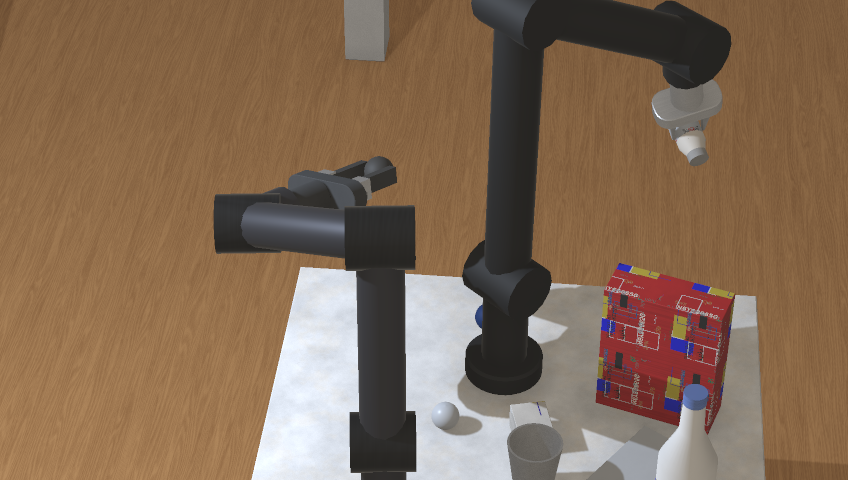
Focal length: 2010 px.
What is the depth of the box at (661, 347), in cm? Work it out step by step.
True span ~ 17.7 cm
Edges: (601, 332), (725, 364)
Apparent span = sqrt((725 - 601)**2 + (364 - 332)**2) = 128 px
Depth = focal length * true span / apparent span = 2010 * 17.7 / 128 = 277.9 cm
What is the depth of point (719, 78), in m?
4.776
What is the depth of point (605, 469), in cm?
276.6
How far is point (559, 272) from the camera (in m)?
4.209
